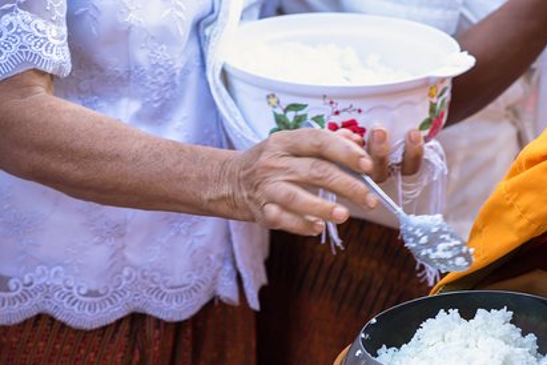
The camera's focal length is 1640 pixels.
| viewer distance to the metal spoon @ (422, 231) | 147.2 cm |
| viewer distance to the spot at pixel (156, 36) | 164.5 cm |
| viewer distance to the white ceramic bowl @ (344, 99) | 160.3 cm |
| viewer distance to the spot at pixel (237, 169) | 155.8 cm |
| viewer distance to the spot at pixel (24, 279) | 169.7 cm |
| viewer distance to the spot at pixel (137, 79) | 166.5 cm |
